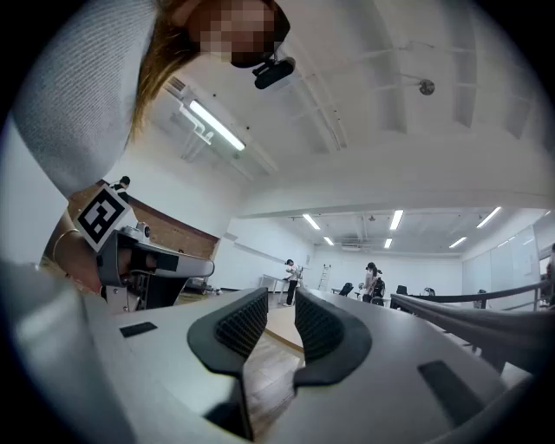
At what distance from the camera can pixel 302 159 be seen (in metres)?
2.864

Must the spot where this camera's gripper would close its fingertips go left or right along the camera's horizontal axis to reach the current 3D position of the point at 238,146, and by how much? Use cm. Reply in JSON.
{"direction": "left", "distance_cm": 80.6}

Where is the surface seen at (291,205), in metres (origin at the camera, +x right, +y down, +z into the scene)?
(0.217, -0.336, 2.553)

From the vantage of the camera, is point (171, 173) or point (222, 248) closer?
point (171, 173)

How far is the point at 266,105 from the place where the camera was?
1.871 m

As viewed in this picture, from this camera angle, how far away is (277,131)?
2.337m

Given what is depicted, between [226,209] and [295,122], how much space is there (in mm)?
2743

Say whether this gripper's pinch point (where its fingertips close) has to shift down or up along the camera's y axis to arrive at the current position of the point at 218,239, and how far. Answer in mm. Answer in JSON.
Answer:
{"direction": "down", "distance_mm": 403}

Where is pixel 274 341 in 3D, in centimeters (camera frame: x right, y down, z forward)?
(-3.2, 59.7, 53.1)

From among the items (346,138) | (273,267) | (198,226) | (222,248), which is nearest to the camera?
(346,138)

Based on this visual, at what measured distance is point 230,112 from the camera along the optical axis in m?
2.020

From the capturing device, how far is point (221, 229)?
3.380m

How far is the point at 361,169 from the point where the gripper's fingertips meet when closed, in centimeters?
249.8

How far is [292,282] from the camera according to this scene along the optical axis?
409.7 cm

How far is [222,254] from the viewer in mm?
3347

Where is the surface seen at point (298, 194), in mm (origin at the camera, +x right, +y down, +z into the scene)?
(356, -563, 2553)

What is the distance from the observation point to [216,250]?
3.232 meters

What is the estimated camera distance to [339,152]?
7.622ft

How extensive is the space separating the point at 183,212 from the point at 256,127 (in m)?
2.438

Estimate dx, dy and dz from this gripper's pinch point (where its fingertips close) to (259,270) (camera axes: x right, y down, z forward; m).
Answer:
(-0.734, 1.638, 4.342)

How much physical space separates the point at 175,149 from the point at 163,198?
47.36 inches

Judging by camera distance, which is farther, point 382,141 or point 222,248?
point 222,248

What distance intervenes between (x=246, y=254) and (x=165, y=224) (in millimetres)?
2450

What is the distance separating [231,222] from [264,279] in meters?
2.449

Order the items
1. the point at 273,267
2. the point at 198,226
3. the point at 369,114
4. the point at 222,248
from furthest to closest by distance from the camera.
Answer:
the point at 273,267, the point at 222,248, the point at 198,226, the point at 369,114

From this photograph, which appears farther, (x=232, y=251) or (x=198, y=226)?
(x=232, y=251)

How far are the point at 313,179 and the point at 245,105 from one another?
6.300 ft
